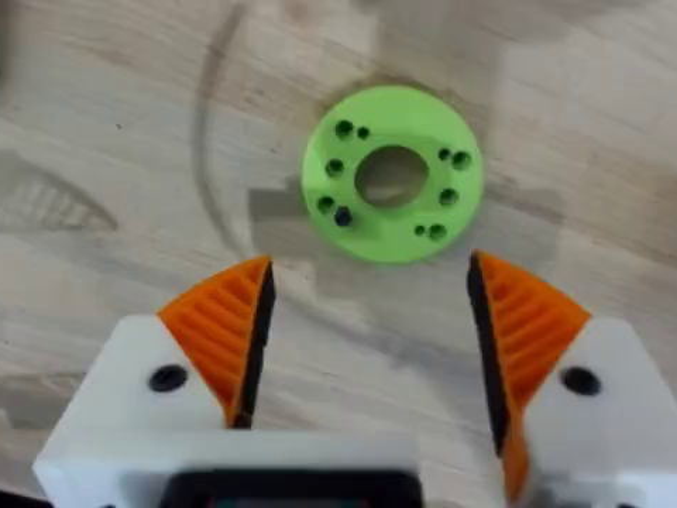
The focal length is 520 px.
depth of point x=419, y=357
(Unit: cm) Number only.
31.6
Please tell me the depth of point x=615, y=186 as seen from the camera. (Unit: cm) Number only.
26.8
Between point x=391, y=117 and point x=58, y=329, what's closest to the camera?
point x=391, y=117
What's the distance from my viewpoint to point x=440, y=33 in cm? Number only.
24.2
